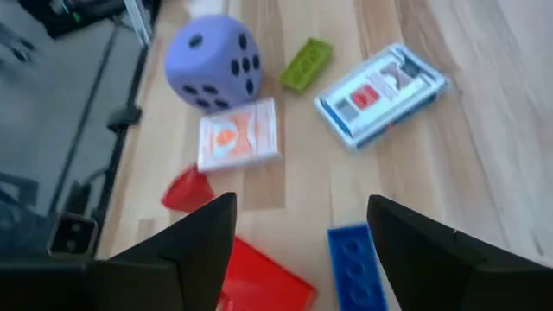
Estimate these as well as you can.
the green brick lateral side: Right.
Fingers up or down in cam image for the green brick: Up.
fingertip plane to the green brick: 23.5 cm.
